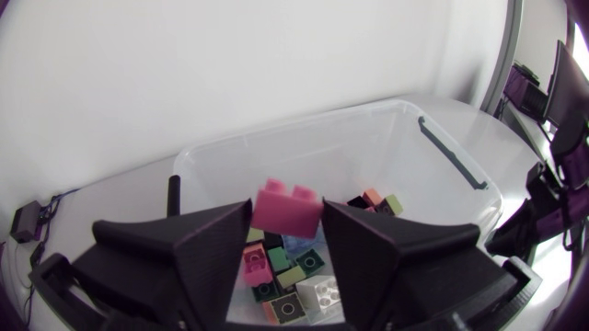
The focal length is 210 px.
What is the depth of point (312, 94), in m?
0.503
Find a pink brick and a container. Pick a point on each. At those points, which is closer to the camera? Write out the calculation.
Pink brick: pixel (287, 204), depth ≈ 10.4 cm
Container: pixel (442, 151), depth ≈ 19.4 cm
Depths: 10.4 < 19.4
Closer to the camera: pink brick
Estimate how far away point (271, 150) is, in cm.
21.0
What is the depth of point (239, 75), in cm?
40.3
